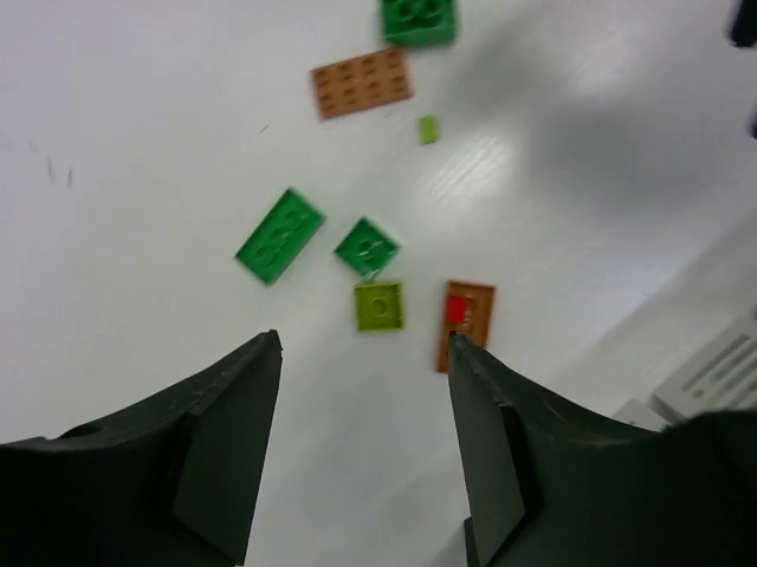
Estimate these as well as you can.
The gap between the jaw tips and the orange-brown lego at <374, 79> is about 0.214 m.
